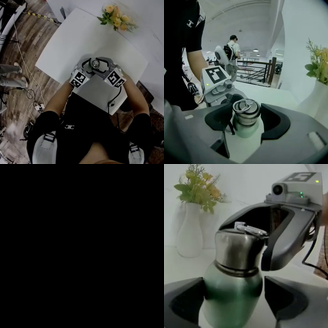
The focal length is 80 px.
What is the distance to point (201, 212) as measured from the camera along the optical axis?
32.6 centimetres

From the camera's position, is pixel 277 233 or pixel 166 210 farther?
pixel 166 210

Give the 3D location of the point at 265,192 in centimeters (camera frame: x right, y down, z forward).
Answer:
(14.5, -36.9, 49.1)

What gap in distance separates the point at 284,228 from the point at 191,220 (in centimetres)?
29.1

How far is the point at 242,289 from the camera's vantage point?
7.9 centimetres

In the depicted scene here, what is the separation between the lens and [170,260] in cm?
20.0

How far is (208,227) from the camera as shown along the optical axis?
1.211 feet

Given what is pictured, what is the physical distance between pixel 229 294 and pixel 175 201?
16.80 inches

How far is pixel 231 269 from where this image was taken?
8.2 cm

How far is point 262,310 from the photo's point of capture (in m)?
0.143

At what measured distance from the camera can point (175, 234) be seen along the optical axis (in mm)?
287

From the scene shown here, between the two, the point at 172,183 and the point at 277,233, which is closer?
the point at 277,233

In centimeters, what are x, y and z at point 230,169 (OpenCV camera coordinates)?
(-7.2, -42.8, 32.5)

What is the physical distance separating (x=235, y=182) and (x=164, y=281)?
0.527 m

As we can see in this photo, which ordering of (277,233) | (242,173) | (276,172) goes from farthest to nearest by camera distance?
(276,172) > (242,173) > (277,233)

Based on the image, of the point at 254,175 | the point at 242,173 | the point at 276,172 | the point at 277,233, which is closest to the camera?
the point at 277,233

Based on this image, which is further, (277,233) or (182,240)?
(182,240)

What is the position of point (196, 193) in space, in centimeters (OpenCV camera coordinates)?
(-16.7, -18.2, 20.7)

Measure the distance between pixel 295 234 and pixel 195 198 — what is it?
12.03 inches

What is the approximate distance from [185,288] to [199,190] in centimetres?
29.5

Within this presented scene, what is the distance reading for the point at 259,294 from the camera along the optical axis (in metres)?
0.097

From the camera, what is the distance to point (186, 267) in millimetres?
204

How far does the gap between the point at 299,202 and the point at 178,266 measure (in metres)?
0.331
